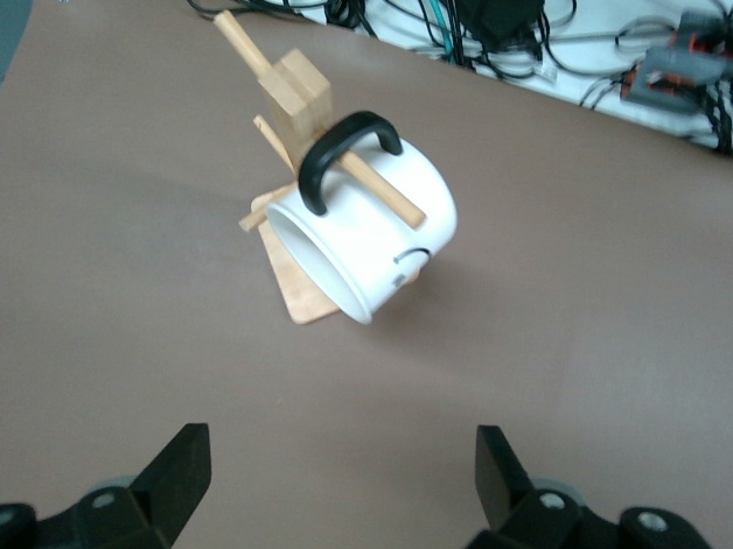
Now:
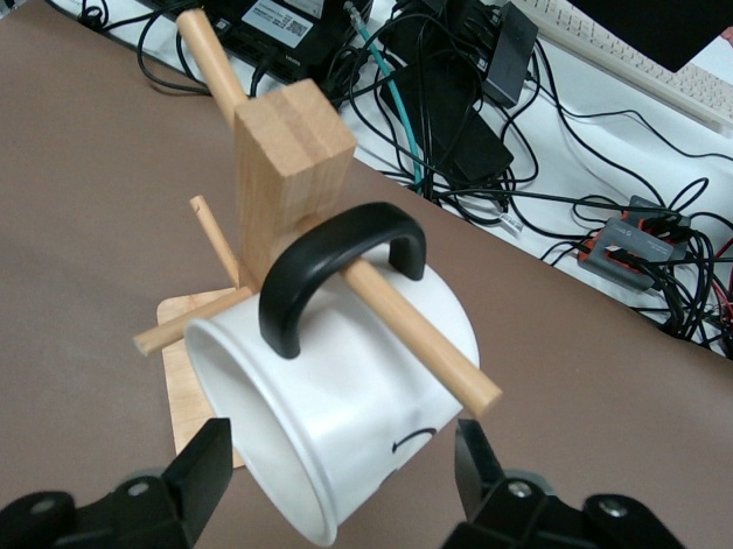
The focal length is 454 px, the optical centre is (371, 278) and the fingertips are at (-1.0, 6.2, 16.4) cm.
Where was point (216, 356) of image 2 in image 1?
[286, 224]
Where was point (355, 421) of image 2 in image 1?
[368, 248]
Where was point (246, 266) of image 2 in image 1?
[295, 164]
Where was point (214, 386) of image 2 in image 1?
[292, 246]
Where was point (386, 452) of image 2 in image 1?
[392, 264]
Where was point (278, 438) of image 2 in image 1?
[329, 265]
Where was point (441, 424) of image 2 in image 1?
[431, 247]
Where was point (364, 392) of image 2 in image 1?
[370, 230]
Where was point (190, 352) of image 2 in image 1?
[274, 228]
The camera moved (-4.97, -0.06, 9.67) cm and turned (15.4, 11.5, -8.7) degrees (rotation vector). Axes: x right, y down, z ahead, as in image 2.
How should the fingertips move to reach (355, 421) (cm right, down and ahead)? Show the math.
Same point in image 1: (368, 248)
Lens distortion: small
With the camera's turn undone = (368, 248) rotated by (-15.4, -11.5, 8.7) degrees = (270, 365)
Shift in x = 270 - 355 = -85 px
Pixels from centre = 270 - 371 = -101 px
Depth = (focal length * move right - pixels from centre * move ahead) / shift = (454 * (-4.97) - (-101) * 9.67) / (-85) = (-2256.38 - (-976.67)) / (-85) = -1279.71 / (-85) = 15.1 cm
Right of the camera = (x - centre x) * depth / focal length = (355 - 371) * 15.1 / 454 = -0.5 cm
Down from the camera = (y - centre y) * depth / focal length = (421 - 278) * 15.1 / 454 = 4.8 cm
Offset = (right, down, depth) - fingertips = (-0.5, 4.8, 15.1) - (-1.0, 6.2, 16.4) = (0.5, -1.4, -1.3) cm
Is that point where the fingertips would close? maybe
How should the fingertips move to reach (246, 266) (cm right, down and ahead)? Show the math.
Same point in image 1: (295, 164)
Lens distortion: small
With the camera's turn undone = (295, 164) rotated by (-15.4, -11.5, 8.7) degrees = (211, 268)
Shift in x = 211 - 246 = -35 px
Pixels from centre = 211 - 371 = -160 px
Depth = (focal length * move right - pixels from centre * move ahead) / shift = (454 * (-4.97) - (-160) * 9.67) / (-35) = (-2256.38 - (-1547.2)) / (-35) = -709.18 / (-35) = 20.3 cm
Right of the camera = (x - centre x) * depth / focal length = (246 - 371) * 20.3 / 454 = -5.6 cm
Down from the camera = (y - centre y) * depth / focal length = (266 - 278) * 20.3 / 454 = -0.5 cm
Offset = (right, down, depth) - fingertips = (-5.6, -0.5, 20.3) - (-1.0, 6.2, 16.4) = (-4.6, -6.7, 3.9) cm
Is that point where the fingertips would close? no
